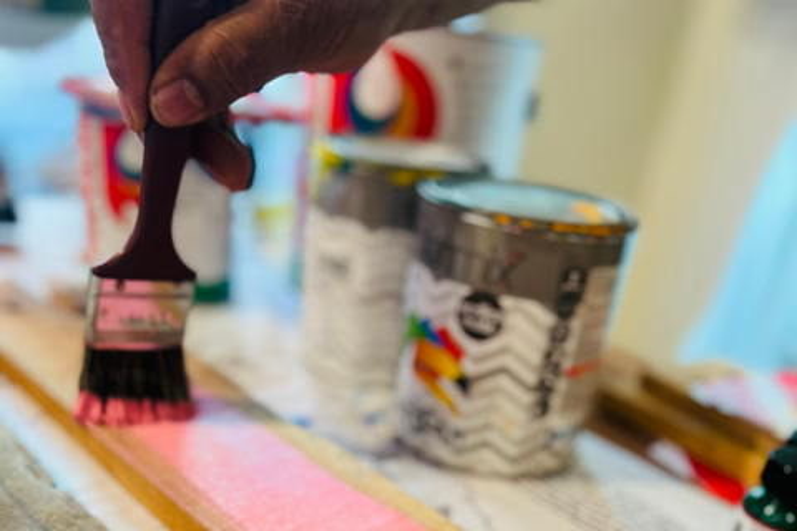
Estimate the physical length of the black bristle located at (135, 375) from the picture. It comes to about 4.4 cm.
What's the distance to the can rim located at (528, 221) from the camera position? Approximately 42.2 cm.
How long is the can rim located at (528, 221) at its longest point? Looks like 9.4 cm.
